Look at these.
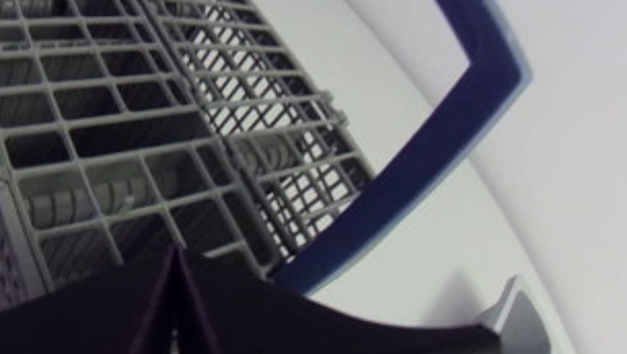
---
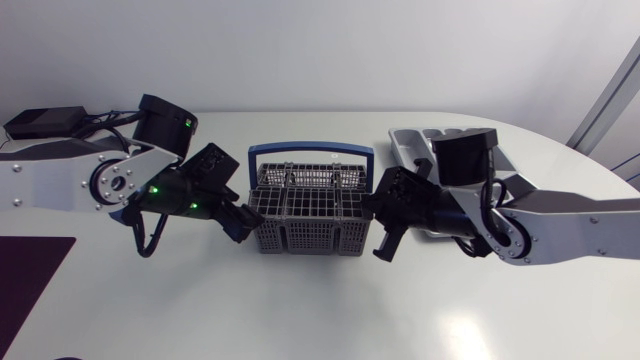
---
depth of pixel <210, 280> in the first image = 7.3 centimetres
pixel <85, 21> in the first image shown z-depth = 13.7 centimetres
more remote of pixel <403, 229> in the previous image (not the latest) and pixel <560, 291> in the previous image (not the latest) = Pixel <560, 291> in the previous image (not the latest)
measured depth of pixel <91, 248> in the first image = 10.3 centimetres
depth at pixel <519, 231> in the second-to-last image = 62.2 centimetres
